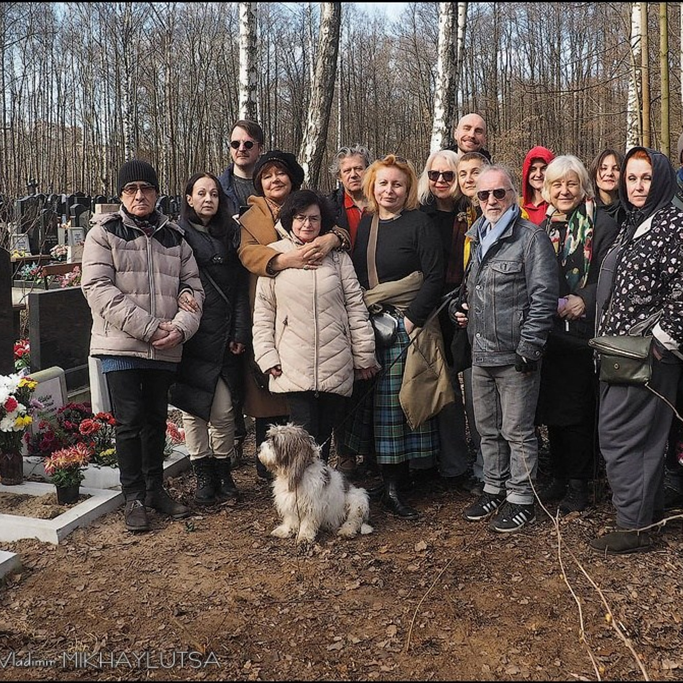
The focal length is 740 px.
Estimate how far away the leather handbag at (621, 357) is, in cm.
305.0
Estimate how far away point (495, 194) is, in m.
3.306
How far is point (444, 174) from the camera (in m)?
3.792
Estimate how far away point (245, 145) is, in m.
4.055
